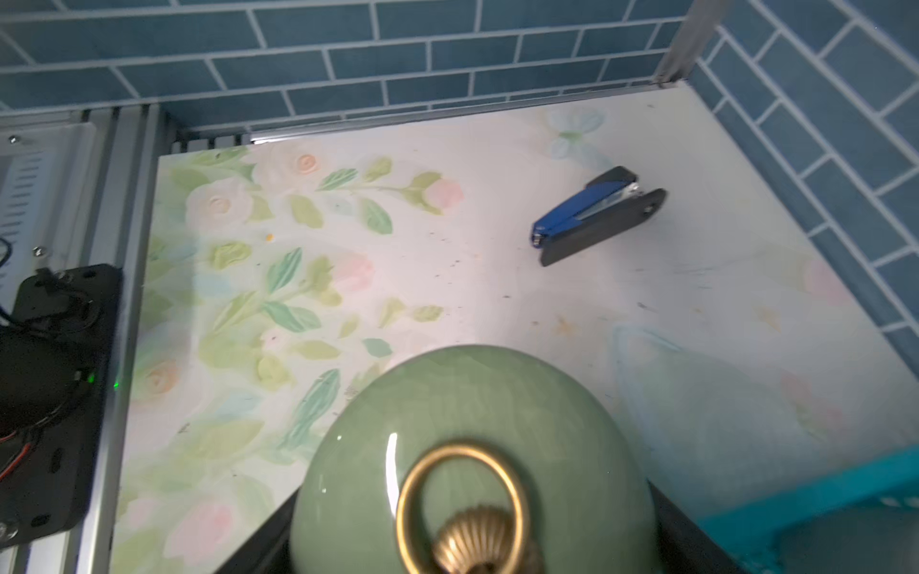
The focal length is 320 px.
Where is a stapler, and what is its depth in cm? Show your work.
Pixel: (610, 206)
Edge pixels: (583, 189), (609, 237)
Size in the image = sqrt((609 - 583)^2 + (237 - 189)^2) = 55 px
Actual size ≈ 5.7 cm
Depth = focal length * actual size / size in the image = 320 * 5.7 / 55 = 33.2 cm
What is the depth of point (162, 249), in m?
0.317
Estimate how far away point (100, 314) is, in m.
0.272
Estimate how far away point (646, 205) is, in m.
0.351
